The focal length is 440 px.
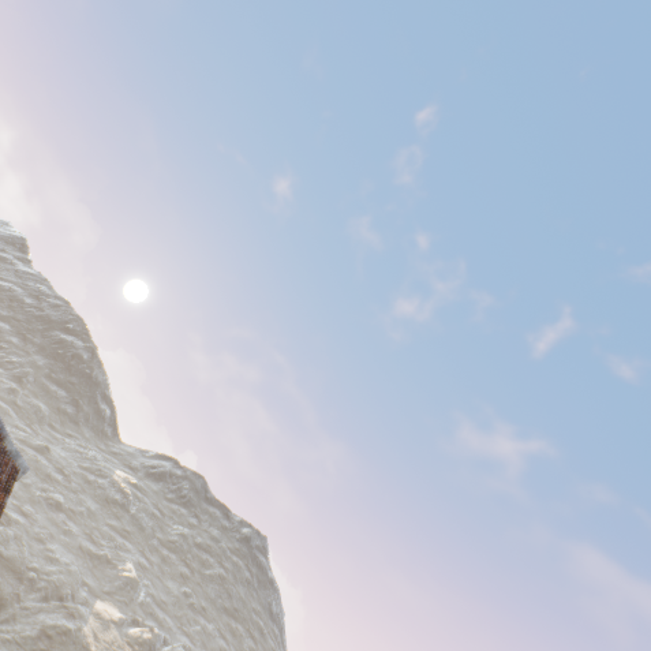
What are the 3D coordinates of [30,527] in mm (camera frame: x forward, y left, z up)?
(45296, 31575, -21352)

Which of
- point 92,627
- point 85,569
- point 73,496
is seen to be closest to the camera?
point 92,627

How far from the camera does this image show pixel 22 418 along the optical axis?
70990 mm

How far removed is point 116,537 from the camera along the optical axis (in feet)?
211

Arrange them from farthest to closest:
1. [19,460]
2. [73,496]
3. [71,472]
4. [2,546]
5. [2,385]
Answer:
[2,385], [71,472], [73,496], [2,546], [19,460]

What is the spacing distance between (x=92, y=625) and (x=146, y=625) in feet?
37.8

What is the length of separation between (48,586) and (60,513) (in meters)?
16.5

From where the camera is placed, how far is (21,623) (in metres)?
33.8

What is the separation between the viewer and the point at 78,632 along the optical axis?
37.9 m

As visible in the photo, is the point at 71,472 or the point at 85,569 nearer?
the point at 85,569

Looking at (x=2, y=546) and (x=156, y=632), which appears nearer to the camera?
(x=2, y=546)

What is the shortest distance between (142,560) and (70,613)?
28376 mm

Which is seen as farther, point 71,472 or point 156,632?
point 71,472

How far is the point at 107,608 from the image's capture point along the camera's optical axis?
155 ft

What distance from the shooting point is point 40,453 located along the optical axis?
63080 mm

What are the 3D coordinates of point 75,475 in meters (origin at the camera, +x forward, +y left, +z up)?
(67.62, 39.94, -23.62)

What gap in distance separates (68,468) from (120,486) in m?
12.6

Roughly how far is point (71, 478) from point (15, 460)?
66.4m

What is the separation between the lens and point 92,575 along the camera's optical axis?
50396 millimetres

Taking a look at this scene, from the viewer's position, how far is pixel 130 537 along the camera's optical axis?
6876cm

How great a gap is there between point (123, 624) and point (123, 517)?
26.7 metres

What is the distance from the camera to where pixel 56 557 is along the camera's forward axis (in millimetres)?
45163

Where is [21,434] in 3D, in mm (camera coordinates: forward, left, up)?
(63002, 45816, -16198)
